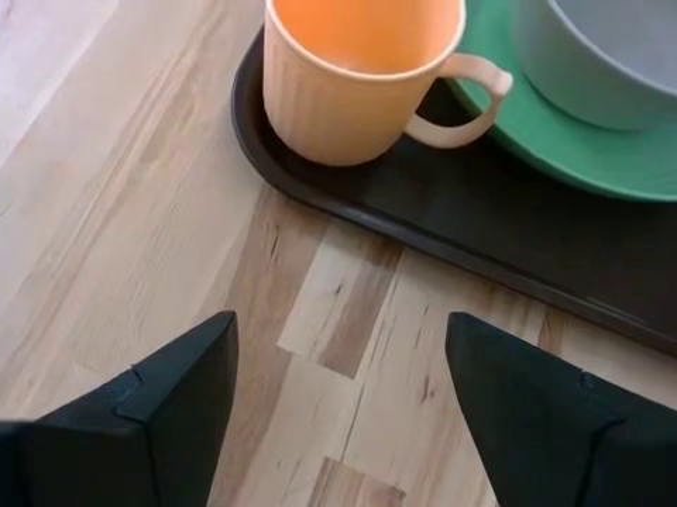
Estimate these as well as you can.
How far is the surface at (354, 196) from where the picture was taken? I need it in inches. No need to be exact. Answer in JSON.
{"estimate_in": 10}
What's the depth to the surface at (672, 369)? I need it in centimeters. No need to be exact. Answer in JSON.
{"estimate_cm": 27}
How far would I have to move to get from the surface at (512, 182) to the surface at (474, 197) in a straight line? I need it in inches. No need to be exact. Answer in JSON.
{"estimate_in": 1}
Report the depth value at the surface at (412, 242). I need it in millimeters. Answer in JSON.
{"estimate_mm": 249}
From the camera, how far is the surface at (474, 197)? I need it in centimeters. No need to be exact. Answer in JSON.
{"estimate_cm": 28}
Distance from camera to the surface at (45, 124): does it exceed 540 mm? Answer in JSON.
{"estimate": false}
